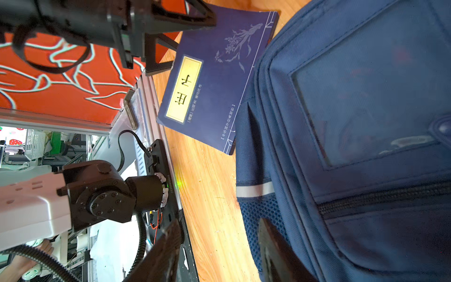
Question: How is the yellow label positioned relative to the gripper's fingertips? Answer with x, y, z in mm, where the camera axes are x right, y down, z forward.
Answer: [-43, -146, 143]

